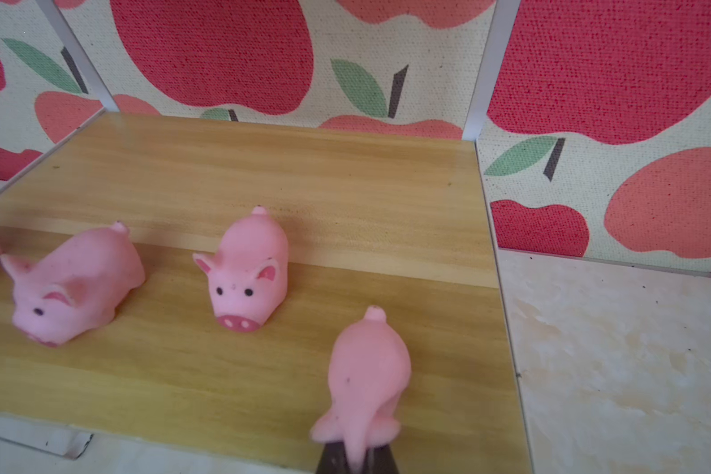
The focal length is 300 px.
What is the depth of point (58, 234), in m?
0.161
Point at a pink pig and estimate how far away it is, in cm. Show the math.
Pixel: (71, 290)
Opposite edges: (63, 243), (88, 329)
Size in the image = sqrt((88 - 63)**2 + (329 - 243)**2) = 90 px
True size ~ 3.4 cm
Distance from the camera = focal length * true size / size in the image = 300 * 3.4 / 90 = 11.3 cm
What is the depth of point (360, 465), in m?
0.074
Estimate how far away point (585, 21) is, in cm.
23.0
